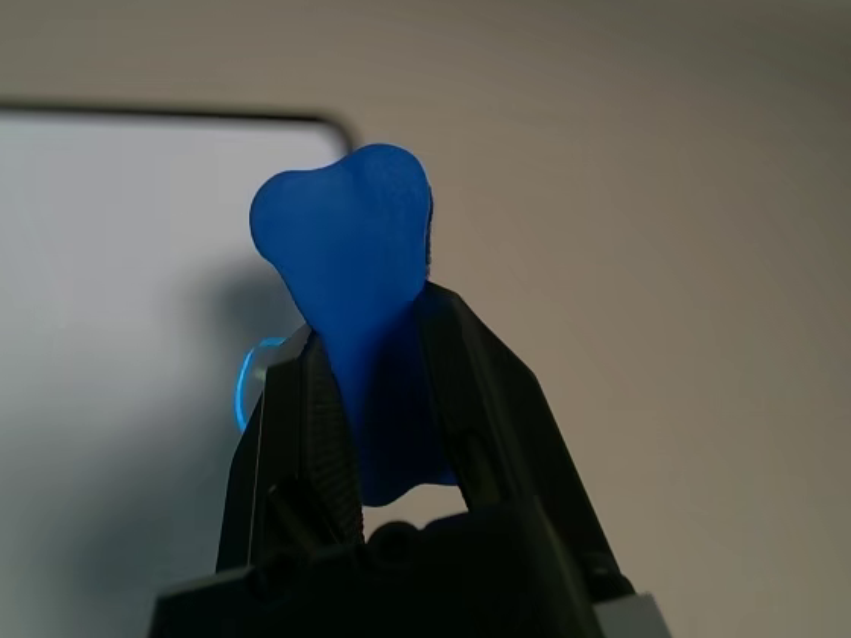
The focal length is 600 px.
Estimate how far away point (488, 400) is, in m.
0.09
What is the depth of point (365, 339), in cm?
13.5
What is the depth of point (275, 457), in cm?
9.8
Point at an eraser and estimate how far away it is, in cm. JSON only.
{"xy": [362, 263], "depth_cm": 13.5}
